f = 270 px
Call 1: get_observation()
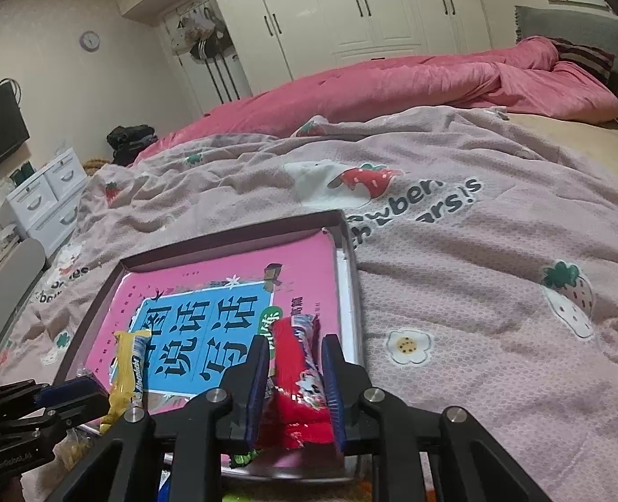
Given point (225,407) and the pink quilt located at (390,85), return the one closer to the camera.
Point (225,407).

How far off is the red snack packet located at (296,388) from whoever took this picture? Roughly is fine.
4 inches.

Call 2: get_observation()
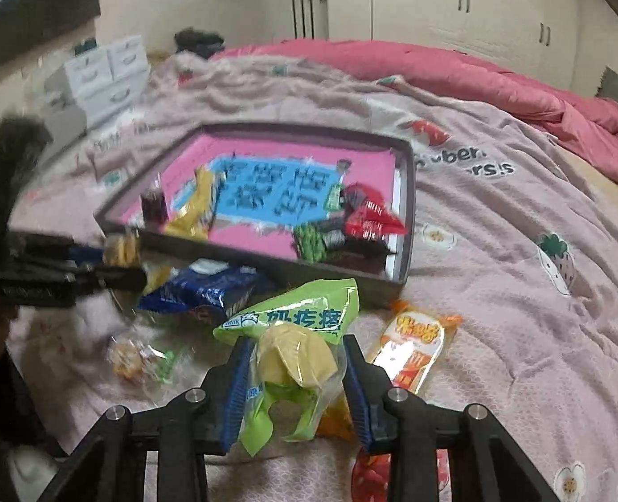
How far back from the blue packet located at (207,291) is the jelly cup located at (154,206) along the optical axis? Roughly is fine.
3 inches.

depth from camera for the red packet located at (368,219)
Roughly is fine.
7 inches.

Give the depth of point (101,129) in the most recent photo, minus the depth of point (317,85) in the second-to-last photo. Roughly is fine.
14 inches.

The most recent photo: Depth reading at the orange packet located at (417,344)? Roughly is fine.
5 inches.

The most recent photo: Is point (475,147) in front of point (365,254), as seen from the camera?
No.

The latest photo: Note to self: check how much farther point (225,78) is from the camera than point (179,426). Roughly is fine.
19 inches.

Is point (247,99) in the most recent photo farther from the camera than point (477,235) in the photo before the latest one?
Yes.

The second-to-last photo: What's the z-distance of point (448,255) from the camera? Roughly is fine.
8 inches.

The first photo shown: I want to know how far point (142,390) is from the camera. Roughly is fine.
7 inches.

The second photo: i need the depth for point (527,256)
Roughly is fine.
8 inches.

